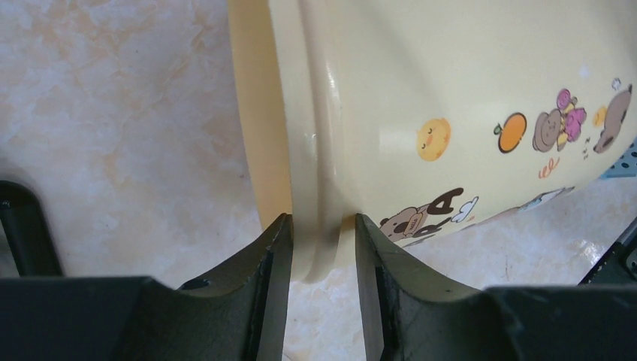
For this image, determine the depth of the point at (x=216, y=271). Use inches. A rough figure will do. Looks like 3 in.
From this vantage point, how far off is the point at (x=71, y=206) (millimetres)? Roughly 303 mm from the viewpoint.
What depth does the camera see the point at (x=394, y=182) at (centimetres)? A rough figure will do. It's about 15 cm away.
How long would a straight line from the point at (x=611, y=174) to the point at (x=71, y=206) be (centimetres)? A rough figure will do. Close to 64 cm.
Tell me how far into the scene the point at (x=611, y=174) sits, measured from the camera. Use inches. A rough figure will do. Roughly 17 in from the viewpoint.
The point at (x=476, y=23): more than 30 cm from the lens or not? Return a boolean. False
